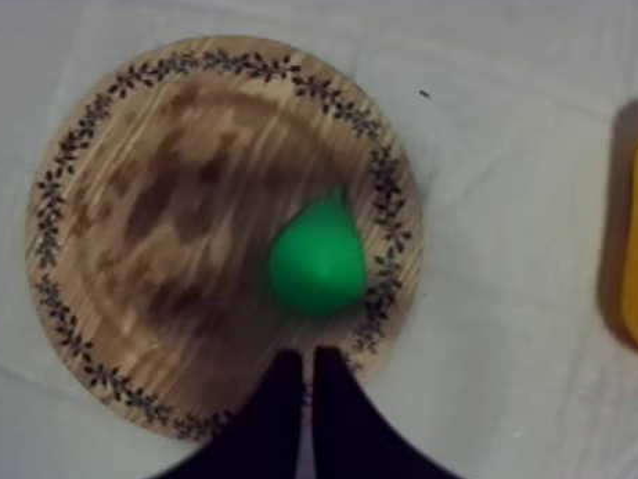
- Tell me the distance from the camera to the board @ (146, 191). I need it in centimeters. Return JSON.
- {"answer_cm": 39}
- Where in the image can you see a pear? Return JSON.
- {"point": [319, 260]}
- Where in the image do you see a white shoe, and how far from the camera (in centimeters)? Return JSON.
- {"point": null, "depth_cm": null}
